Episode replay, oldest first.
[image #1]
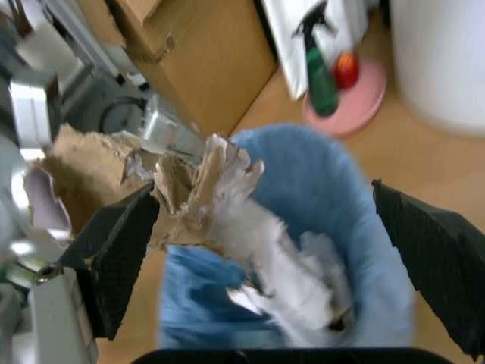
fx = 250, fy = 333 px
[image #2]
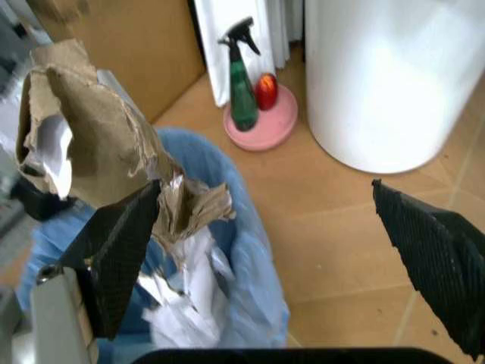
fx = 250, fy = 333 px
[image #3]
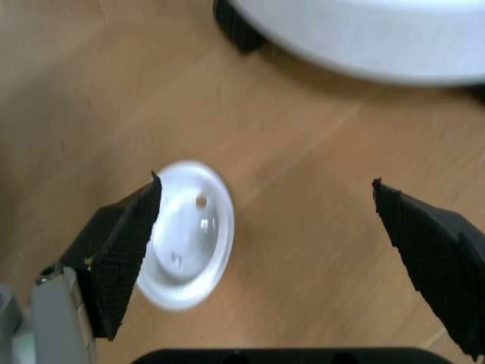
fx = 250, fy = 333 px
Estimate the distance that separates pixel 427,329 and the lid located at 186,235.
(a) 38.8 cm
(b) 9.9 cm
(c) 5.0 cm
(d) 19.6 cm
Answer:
d
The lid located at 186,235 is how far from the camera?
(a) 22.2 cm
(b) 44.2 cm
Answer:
a
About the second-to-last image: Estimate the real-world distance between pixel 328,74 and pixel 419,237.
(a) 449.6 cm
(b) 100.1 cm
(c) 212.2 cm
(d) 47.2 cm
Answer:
d
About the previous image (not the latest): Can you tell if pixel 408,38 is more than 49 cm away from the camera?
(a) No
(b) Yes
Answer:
a
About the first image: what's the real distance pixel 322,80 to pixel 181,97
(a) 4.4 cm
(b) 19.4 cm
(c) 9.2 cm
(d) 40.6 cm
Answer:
d
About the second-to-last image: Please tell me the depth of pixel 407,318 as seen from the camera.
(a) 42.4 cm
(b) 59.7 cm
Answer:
a
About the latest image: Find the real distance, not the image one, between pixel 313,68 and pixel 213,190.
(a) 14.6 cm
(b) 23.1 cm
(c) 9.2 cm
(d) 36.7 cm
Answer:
a
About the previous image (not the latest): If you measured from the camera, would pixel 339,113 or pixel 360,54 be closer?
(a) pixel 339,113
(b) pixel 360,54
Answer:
b
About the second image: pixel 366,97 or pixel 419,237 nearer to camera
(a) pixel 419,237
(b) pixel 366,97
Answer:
a
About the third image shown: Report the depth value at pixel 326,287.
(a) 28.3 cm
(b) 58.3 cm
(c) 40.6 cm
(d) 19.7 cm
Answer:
d
